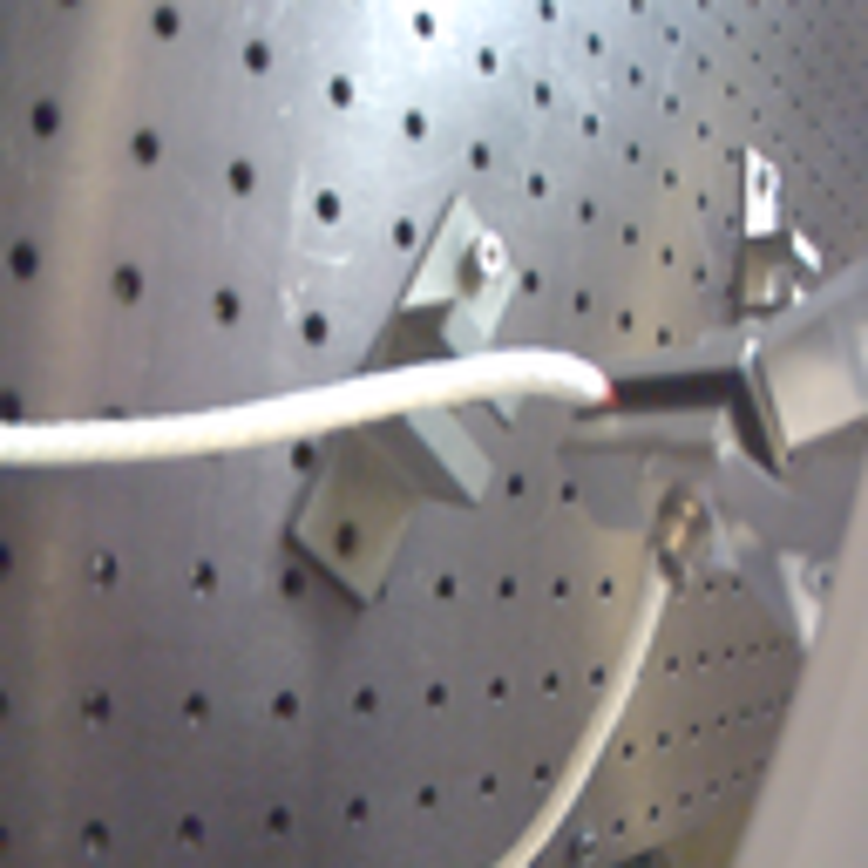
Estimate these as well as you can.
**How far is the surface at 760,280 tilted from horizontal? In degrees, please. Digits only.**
10

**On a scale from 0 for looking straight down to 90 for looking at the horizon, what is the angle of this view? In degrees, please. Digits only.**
37

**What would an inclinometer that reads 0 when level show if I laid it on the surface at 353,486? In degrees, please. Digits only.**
2

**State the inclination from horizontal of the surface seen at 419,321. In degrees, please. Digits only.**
86

